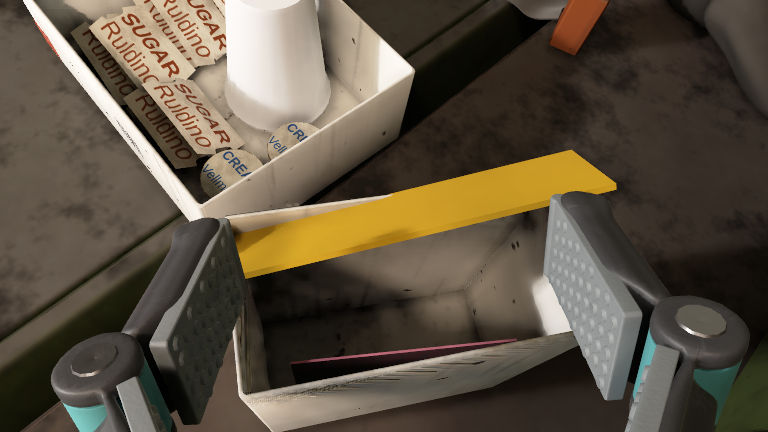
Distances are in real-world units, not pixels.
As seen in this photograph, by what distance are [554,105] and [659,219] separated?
11.0cm

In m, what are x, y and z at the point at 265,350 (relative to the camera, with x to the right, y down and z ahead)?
(-0.065, 0.074, 0.297)

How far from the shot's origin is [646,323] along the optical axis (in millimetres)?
103

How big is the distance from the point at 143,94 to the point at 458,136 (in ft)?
0.685

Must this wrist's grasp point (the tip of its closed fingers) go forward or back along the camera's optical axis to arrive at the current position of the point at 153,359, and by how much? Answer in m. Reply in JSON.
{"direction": "back", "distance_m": 0.029}

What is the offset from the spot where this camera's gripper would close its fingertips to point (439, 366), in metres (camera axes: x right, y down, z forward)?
(0.016, 0.039, 0.041)

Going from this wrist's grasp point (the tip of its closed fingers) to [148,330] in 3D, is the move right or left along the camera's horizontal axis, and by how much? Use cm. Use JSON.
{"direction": "left", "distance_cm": 4.8}

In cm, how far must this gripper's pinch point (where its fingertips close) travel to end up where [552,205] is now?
4.2

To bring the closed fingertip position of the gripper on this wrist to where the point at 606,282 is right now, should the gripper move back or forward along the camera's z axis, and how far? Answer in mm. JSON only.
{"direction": "back", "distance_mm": 32}

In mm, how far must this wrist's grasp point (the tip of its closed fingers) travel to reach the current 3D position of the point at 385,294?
169

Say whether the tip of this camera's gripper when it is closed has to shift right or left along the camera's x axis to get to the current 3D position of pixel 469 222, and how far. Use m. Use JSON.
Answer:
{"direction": "right", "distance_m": 0.024}

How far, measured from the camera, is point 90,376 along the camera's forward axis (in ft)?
0.303

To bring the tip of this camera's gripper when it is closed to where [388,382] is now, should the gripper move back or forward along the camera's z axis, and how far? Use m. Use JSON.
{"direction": "forward", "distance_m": 0.052}

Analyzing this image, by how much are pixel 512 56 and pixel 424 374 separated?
0.302 meters

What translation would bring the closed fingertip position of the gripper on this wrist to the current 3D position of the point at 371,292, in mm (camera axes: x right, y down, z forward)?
(-9, 31, 156)

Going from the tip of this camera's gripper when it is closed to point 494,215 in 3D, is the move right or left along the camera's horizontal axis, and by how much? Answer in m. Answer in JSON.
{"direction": "right", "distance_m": 0.031}

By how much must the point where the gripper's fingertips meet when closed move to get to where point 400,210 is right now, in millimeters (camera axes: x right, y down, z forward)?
(3, -12, 41)

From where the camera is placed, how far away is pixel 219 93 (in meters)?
0.366

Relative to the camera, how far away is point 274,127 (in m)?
0.353

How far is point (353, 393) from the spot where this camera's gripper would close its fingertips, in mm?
81
